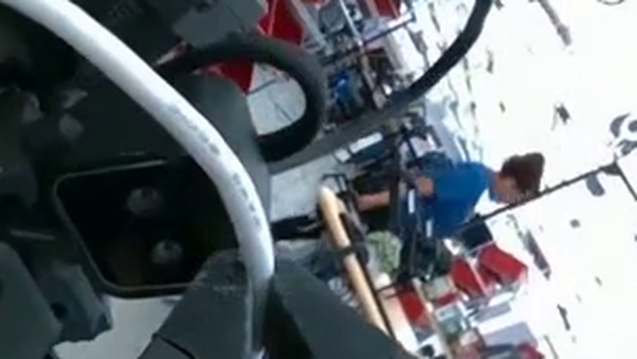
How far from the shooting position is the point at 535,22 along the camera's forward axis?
3.67m

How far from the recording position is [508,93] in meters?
3.68

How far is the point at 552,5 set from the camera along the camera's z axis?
3634 millimetres

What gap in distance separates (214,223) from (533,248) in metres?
3.28

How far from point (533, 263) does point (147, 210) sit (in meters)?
3.28

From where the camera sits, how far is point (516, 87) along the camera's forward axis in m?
3.67

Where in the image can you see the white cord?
(128,78)

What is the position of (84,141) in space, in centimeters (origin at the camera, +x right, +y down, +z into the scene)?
(-5.6, -0.9, 15.6)

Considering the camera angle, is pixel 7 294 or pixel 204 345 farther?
pixel 7 294

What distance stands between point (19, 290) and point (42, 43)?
89mm

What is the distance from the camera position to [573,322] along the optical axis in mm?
3176

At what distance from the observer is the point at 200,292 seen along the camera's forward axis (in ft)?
0.29

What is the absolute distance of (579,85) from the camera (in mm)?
3543

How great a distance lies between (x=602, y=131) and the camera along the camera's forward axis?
136.80 inches

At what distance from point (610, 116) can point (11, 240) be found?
11.872 ft

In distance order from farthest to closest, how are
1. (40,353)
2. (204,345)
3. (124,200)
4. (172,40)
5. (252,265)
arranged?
(172,40) > (124,200) > (40,353) > (252,265) > (204,345)

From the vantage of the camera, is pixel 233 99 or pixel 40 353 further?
pixel 233 99

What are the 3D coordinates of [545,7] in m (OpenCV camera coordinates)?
(1.120, -0.872, 3.661)
